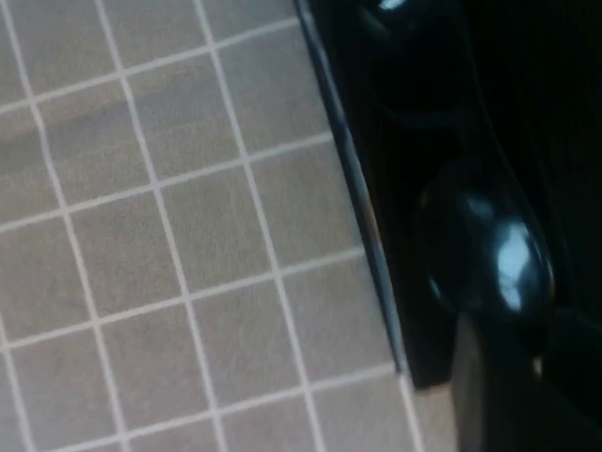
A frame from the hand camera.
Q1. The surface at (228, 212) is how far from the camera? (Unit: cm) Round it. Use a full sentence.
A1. The range from the camera to the surface at (228, 212) is 24 centimetres.

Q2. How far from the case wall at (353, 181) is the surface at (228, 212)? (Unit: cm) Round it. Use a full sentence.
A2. In the real scene, the surface at (228, 212) and the case wall at (353, 181) are separated by 5 centimetres, point to point.

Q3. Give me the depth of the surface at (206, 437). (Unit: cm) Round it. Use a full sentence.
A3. The range from the camera to the surface at (206, 437) is 24 centimetres.

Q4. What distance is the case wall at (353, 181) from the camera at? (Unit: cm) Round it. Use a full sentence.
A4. The case wall at (353, 181) sits 24 centimetres from the camera.

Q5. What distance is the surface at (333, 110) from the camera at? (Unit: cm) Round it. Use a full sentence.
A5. The distance between the lens and the surface at (333, 110) is 24 centimetres.

